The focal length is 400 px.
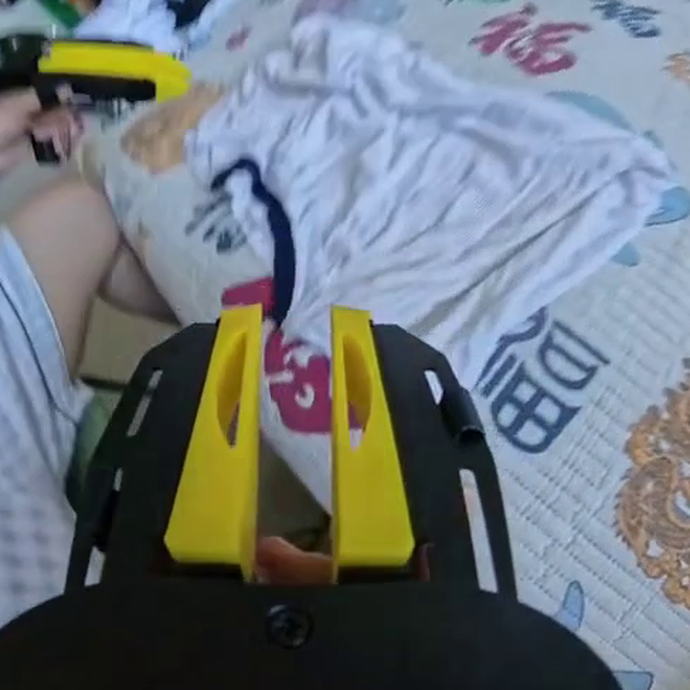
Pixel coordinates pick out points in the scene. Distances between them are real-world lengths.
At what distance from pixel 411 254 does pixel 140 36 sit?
21.93 inches

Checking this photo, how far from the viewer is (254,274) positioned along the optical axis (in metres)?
0.326

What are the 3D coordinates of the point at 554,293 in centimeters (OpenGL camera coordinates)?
(13.9, 3.2, -24.5)

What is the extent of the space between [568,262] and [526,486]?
0.478ft

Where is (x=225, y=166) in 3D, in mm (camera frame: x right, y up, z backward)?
(-120, 185, -375)

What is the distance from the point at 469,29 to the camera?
328 millimetres

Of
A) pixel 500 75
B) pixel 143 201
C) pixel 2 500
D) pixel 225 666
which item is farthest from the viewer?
pixel 143 201

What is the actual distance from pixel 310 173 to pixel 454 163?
0.410ft

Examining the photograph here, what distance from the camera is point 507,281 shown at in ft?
0.842

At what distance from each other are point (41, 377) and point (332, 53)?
18.50 inches

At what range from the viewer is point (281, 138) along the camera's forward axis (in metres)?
0.361

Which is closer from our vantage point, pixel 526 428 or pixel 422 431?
pixel 422 431

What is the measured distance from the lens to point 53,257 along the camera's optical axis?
378 mm

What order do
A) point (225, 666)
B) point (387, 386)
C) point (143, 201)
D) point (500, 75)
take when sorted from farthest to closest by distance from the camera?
point (143, 201) > point (500, 75) > point (387, 386) > point (225, 666)

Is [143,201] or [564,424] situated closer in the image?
[564,424]

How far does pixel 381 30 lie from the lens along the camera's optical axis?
36.7 cm

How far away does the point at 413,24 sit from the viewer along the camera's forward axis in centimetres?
35.5

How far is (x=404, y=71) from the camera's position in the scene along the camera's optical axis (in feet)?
1.102

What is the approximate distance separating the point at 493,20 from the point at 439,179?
0.742 ft

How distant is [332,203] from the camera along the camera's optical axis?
0.318 meters

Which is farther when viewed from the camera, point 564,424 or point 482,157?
point 482,157

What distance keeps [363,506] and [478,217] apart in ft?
0.840

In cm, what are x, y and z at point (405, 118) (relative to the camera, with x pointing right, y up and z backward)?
(5.9, 19.7, -31.8)
